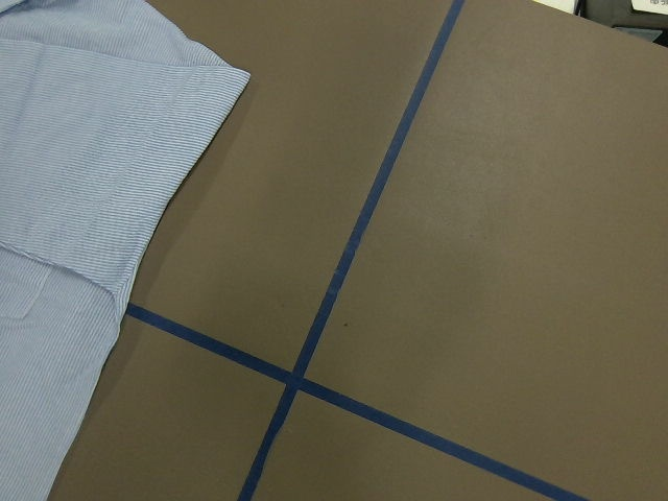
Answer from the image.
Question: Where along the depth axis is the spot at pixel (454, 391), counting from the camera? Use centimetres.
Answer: 38.3 centimetres.

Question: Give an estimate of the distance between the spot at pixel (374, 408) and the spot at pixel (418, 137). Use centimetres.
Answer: 23.3 centimetres.

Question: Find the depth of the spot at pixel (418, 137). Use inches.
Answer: 16.7 inches.

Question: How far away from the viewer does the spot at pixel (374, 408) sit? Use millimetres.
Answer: 381 millimetres.

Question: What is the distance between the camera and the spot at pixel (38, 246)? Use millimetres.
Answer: 407 millimetres.

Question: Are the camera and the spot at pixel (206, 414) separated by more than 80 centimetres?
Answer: No.

